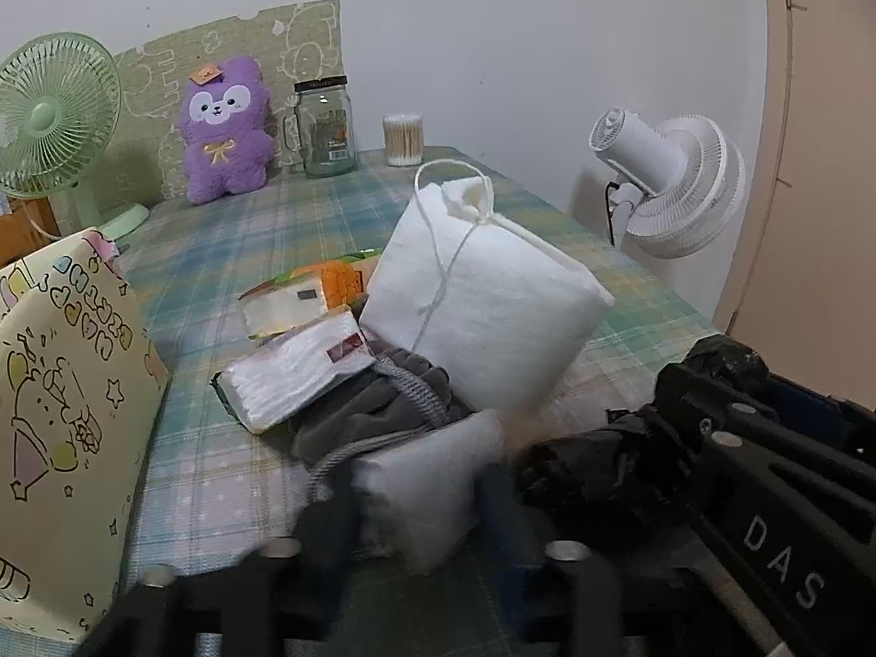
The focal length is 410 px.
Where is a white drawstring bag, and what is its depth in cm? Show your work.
Pixel: (467, 290)
Edge pixels: (427, 358), (522, 228)
Size in the image = sqrt((522 - 427)^2 + (358 - 228)^2) = 161 px
True size ≈ 5.8 cm
Depth = focal length * true size / size in the image = 410 * 5.8 / 161 = 14.8 cm
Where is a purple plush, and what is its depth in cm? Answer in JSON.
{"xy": [221, 117], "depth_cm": 43.8}
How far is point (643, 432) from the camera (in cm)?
11.5
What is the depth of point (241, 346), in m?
0.23
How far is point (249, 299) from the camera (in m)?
0.19
